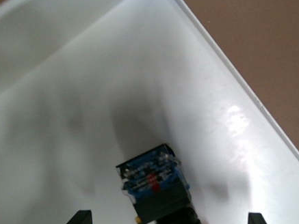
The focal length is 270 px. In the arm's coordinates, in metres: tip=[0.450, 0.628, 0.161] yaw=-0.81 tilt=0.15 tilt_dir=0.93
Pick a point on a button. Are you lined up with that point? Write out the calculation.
Button: at (163, 205)
Where the gripper would land: (172, 218)
Gap right in the picture ≈ -0.006 m
Gap up in the picture ≈ 0.008 m
Picture right, in the arm's axes = (cos(yaw), sin(yaw)) = (cos(-0.81), sin(-0.81)) = (0.689, -0.724)
Picture up, in the arm's axes = (-sin(yaw), cos(yaw)) = (0.724, 0.689)
Move = gap right × picture right + gap up × picture up = -0.006 × (0.689, -0.724) + 0.008 × (0.724, 0.689) = (0.002, 0.010) m
New position = tip + move = (0.450, 0.628) + (0.002, 0.010) = (0.452, 0.638) m
Distance to move = √(0.002² + 0.010²) = 0.010 m
Lined up (within 0.02 m)? 0.010 < 0.02, so yes
